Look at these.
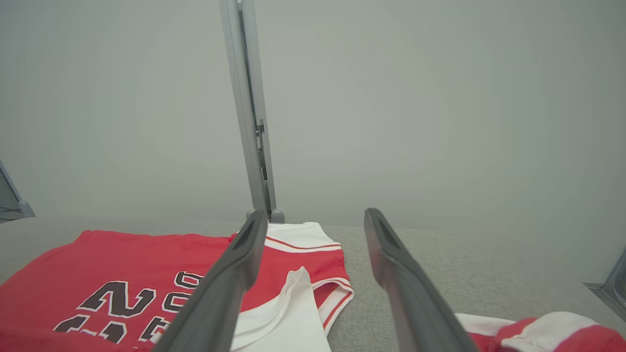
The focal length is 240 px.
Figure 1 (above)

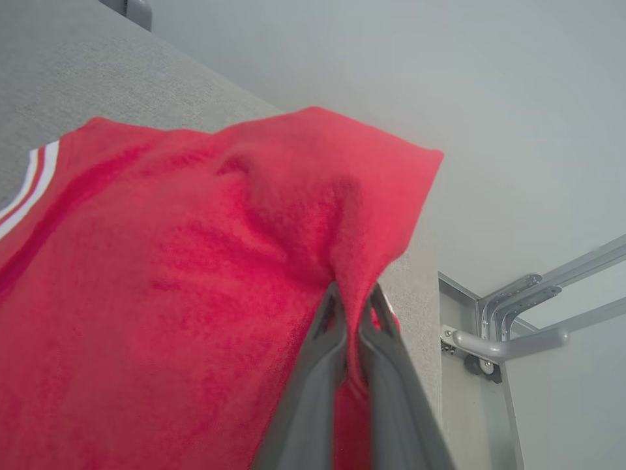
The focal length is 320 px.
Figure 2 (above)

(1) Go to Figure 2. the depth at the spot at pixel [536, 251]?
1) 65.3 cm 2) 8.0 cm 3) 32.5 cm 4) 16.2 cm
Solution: 1) 65.3 cm
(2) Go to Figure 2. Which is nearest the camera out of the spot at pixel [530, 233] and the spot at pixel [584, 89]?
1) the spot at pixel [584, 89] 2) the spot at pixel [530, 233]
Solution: 1) the spot at pixel [584, 89]
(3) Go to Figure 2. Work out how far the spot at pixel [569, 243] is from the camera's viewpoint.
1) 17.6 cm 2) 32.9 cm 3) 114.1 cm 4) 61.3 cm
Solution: 4) 61.3 cm
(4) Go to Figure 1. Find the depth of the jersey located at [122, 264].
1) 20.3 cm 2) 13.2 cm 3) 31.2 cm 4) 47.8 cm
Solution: 3) 31.2 cm
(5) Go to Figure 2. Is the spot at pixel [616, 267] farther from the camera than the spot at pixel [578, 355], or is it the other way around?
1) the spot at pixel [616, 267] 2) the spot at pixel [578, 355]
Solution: 1) the spot at pixel [616, 267]
